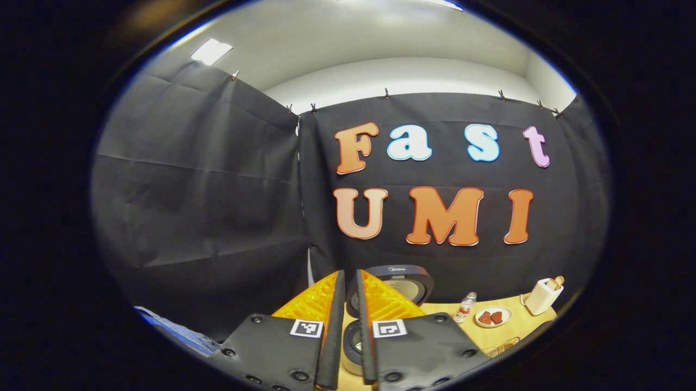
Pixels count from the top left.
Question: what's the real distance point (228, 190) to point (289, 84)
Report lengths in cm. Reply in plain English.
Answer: Point (228, 190) and point (289, 84) are 145.6 cm apart.

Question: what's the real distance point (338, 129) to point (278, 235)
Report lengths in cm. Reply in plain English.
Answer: Point (338, 129) and point (278, 235) are 81.1 cm apart.

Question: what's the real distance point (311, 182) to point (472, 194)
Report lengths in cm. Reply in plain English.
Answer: Point (311, 182) and point (472, 194) are 93.4 cm apart.

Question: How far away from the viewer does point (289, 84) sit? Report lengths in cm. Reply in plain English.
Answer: Point (289, 84) appears at a camera distance of 134.8 cm.

